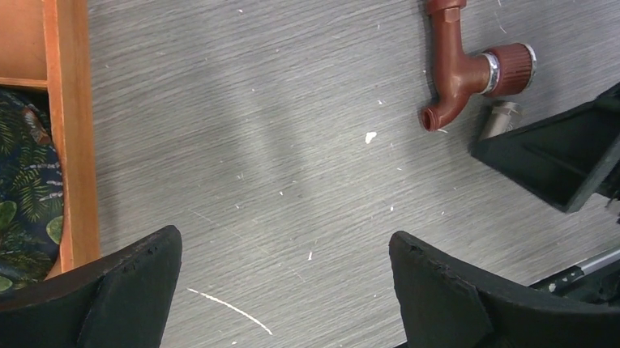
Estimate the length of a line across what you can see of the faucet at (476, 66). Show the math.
Actual size ≈ 7.5 cm
Edge pixels: (432, 64), (533, 70)
Size in pixels = √((533 − 432)² + (70 − 64)²) = 101 px
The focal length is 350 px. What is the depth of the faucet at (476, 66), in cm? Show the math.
Distance = focal length × actual size ÷ size in pixels = 350 × 7.5 ÷ 101 = 26.0 cm
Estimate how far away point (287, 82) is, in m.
0.254
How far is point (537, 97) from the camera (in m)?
0.302
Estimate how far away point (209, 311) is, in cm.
27.3
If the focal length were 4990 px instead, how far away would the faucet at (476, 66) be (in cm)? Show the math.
Distance = focal length × actual size ÷ size in pixels = 4990 × 7.5 ÷ 101 = 370.5 cm
